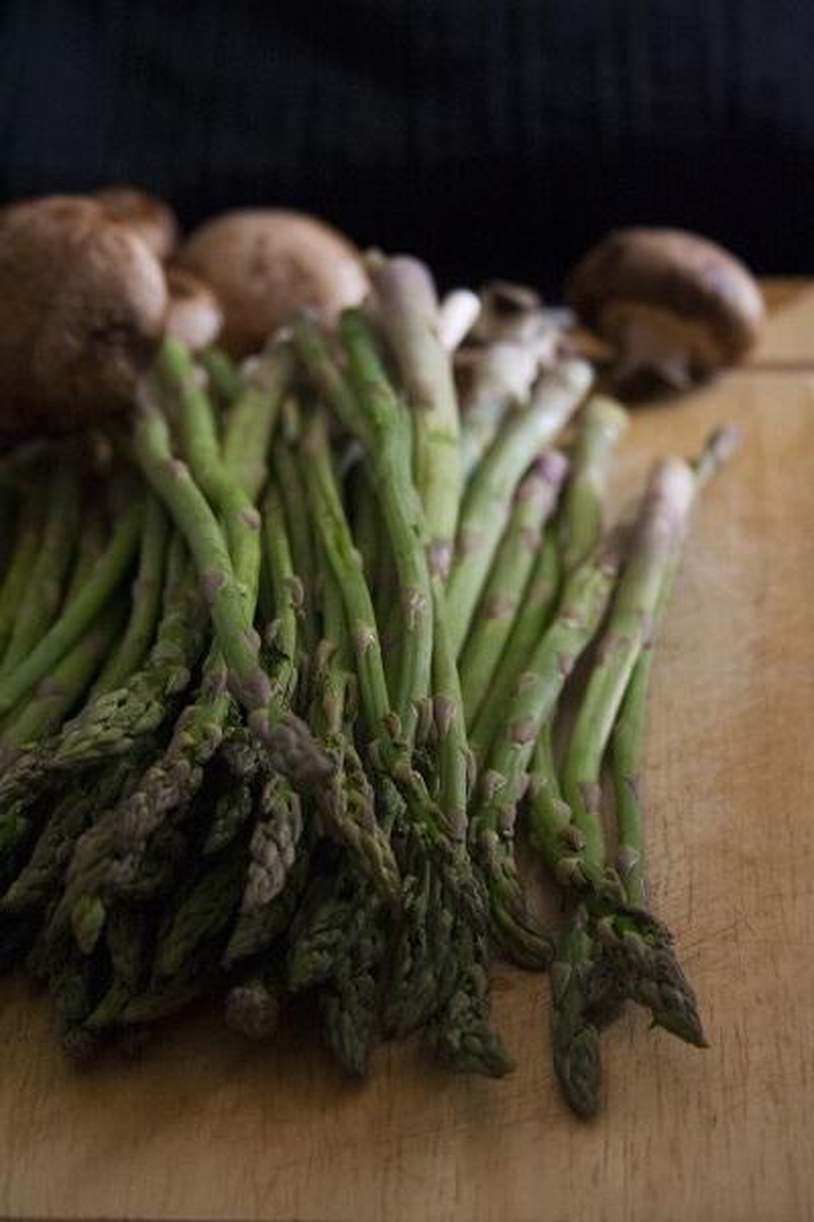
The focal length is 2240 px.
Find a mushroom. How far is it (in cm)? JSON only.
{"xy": [666, 306], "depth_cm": 67.4}
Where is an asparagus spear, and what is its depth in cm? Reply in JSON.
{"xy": [212, 701], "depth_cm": 49.1}
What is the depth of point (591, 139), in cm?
78.7
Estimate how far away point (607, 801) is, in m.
0.527
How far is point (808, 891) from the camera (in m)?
0.502
